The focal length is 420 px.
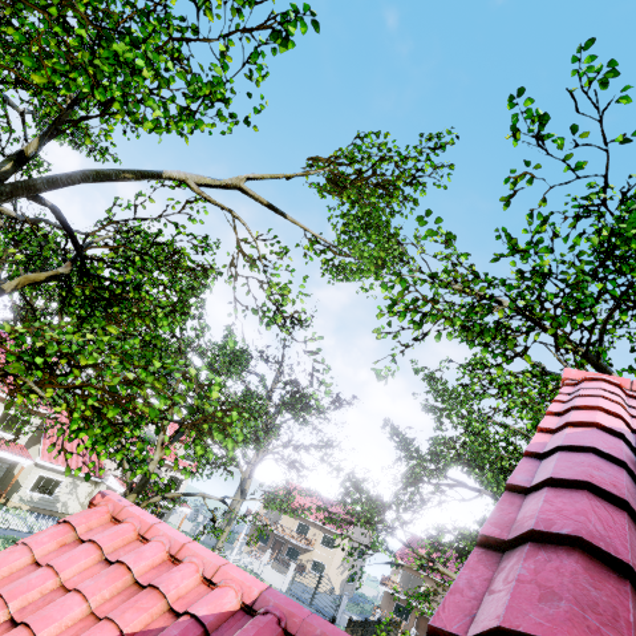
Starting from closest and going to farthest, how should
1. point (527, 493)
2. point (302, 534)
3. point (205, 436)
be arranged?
point (527, 493) < point (205, 436) < point (302, 534)

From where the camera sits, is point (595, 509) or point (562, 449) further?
point (562, 449)

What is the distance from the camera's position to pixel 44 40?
4.53m

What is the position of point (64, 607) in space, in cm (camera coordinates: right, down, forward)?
(-227, 263, 407)

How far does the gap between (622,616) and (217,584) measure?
422 cm

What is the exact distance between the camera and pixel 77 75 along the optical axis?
15.3 ft

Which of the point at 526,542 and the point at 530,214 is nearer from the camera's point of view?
the point at 526,542

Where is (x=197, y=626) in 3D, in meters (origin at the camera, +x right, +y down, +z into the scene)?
(-1.04, 2.71, 3.84)

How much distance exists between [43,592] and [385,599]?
5189cm

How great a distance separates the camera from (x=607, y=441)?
1.99 metres

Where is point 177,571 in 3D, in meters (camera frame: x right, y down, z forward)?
(-1.39, 2.57, 4.44)

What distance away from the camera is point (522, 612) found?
36.9 inches

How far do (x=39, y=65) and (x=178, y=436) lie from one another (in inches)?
678

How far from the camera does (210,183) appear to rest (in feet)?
24.6

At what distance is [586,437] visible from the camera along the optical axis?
1998 millimetres

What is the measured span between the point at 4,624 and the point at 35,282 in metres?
4.88

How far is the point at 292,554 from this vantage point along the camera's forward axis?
53932 mm

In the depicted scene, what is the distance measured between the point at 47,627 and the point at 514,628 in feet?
14.9

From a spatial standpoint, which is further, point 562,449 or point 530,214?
point 530,214

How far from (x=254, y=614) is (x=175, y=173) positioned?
637cm

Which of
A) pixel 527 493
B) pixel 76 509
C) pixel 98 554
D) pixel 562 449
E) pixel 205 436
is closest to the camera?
pixel 527 493

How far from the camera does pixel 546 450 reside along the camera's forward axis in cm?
196

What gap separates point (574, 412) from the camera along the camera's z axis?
247cm
